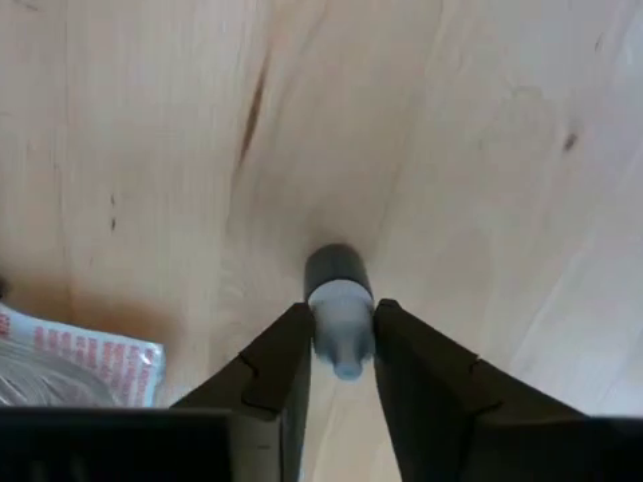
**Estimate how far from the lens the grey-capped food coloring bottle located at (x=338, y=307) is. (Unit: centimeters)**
The grey-capped food coloring bottle located at (x=338, y=307) sits about 9.8cm away.

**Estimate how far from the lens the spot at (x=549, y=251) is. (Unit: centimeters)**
The spot at (x=549, y=251) sits about 14.2cm away.

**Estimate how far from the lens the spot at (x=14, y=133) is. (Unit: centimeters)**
The spot at (x=14, y=133) sits about 11.3cm away.

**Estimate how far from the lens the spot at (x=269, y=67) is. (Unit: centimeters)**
The spot at (x=269, y=67) sits about 11.4cm away.

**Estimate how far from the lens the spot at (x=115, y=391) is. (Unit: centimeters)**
The spot at (x=115, y=391) sits about 12.8cm away.

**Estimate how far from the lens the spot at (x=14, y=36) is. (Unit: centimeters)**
The spot at (x=14, y=36) sits about 10.5cm away.

